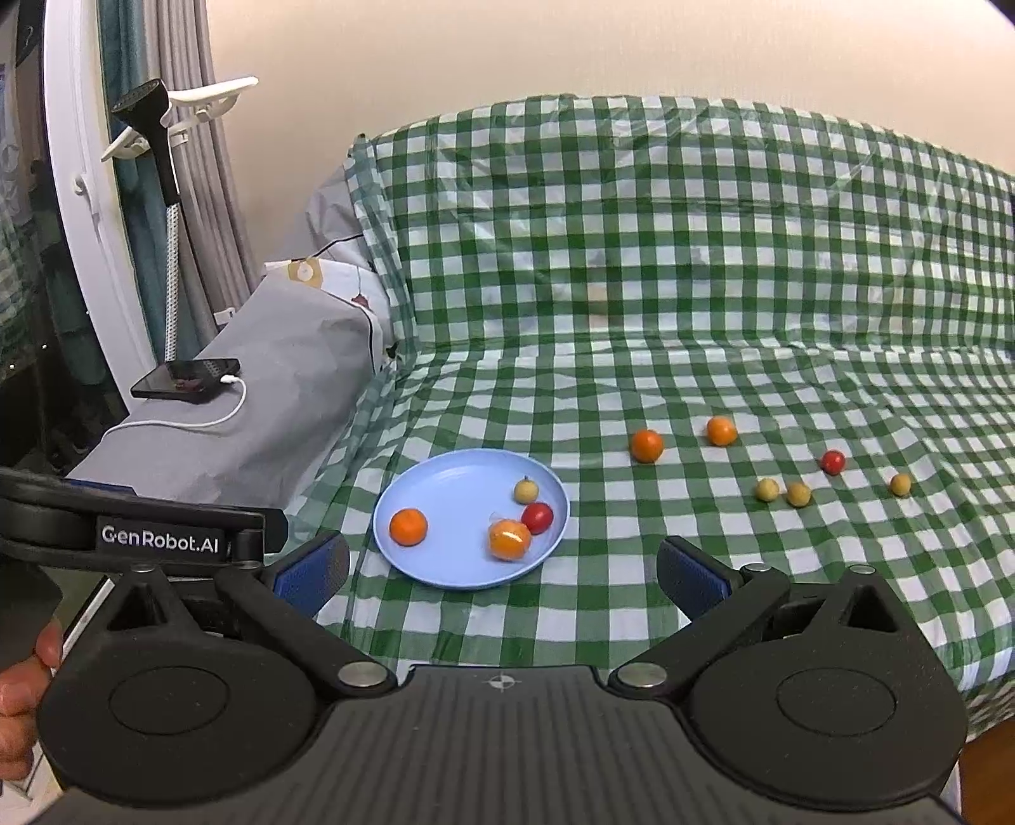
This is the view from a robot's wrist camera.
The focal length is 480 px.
The blue plate at <460, 488> has a width of 19 centimeters.
Weighing the blue plate at <460, 488> against the red tomato at <537, 516> for camera distance, the nearer is the red tomato.
